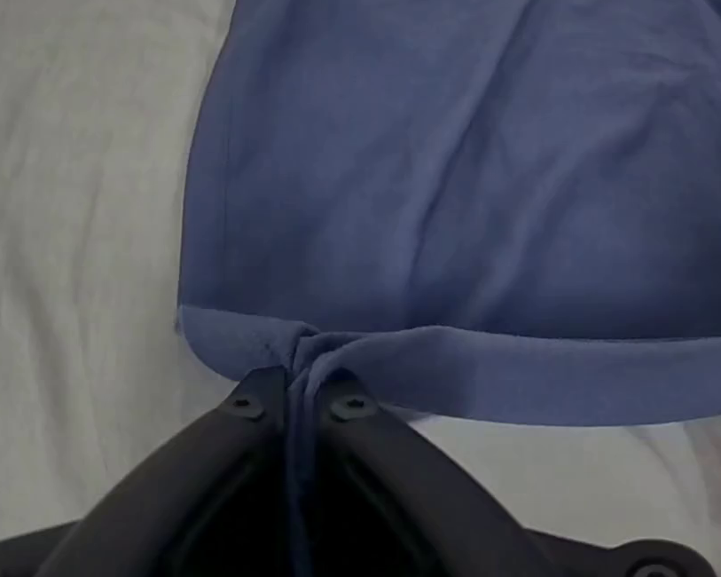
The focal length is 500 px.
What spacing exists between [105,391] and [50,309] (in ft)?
0.143

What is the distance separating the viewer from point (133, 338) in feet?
0.622

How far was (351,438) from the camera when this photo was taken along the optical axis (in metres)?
0.089

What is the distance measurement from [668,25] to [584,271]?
29.5 cm

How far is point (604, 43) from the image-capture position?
320mm

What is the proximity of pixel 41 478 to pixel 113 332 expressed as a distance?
0.219ft

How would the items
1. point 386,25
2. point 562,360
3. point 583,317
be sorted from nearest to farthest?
point 562,360, point 583,317, point 386,25

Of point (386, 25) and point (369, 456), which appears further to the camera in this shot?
point (386, 25)

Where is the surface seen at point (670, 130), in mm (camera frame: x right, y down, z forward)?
(208, -90, 285)

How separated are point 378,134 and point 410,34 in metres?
0.091

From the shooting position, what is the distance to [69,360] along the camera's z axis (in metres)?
0.180

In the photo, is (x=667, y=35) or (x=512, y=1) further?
(x=667, y=35)

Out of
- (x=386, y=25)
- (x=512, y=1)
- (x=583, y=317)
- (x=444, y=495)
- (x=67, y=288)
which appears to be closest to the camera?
(x=444, y=495)

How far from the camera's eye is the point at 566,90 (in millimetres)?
286

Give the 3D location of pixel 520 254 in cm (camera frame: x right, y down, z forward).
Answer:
(7.3, -1.3, 22.5)

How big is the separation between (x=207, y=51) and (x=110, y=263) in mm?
143

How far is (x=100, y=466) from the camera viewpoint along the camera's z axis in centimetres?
16.8

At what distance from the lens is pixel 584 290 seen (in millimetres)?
225

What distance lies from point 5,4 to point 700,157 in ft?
1.600

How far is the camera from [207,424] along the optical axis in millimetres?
91

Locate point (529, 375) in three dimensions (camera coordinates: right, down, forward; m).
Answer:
(0.051, 0.028, 0.150)

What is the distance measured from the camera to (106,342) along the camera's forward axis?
0.187m

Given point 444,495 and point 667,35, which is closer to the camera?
point 444,495
